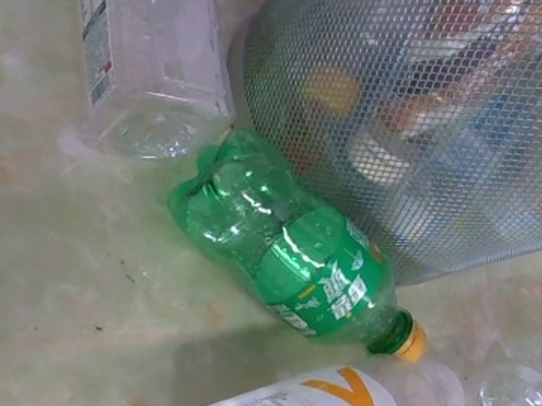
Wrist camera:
In this image, the depth of the green bottle at (300, 254) is roughly 27.6 centimeters.
The width of the green bottle at (300, 254) is 5.7 centimeters.
The true length of the green bottle at (300, 254), not its pixel size, is 15.3 centimeters.
